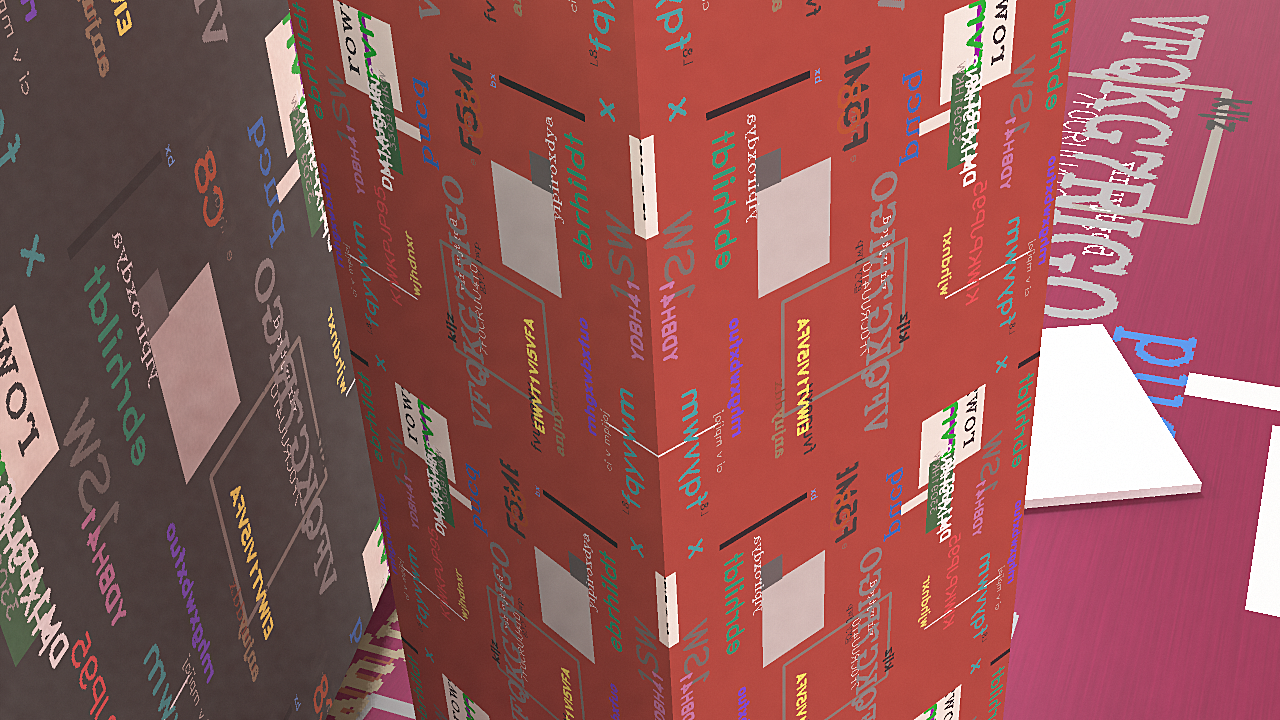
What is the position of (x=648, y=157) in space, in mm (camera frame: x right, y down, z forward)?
(1, -20, 156)

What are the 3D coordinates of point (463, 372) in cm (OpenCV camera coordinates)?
(-2.3, 0.2, 20.5)

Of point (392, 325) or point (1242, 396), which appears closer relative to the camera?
point (392, 325)

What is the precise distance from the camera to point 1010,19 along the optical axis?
0.19 m

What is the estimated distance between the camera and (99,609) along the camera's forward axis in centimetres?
22.6

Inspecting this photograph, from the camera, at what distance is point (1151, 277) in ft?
1.46

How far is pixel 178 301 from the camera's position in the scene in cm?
24.6

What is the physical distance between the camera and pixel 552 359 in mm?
185

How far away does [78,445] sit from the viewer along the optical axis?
218mm

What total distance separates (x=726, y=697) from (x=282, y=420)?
4.67 inches

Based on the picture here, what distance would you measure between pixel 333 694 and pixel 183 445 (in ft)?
0.30

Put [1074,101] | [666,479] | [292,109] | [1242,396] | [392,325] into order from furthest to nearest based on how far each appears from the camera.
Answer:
[1074,101], [1242,396], [292,109], [392,325], [666,479]

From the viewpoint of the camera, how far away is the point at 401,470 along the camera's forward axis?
0.23 metres

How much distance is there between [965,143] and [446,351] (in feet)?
0.23

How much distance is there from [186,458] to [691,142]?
0.12 m

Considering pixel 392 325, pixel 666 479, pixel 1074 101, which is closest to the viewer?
pixel 666 479

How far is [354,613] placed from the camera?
332 mm

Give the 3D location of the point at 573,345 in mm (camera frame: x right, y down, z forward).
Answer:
(-7, -2, 180)

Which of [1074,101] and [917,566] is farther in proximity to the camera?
[1074,101]

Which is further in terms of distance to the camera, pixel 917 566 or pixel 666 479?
pixel 917 566

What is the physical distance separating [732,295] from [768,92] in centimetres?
2.3

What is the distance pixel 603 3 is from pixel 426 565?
114 mm

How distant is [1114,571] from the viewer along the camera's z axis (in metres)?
0.34
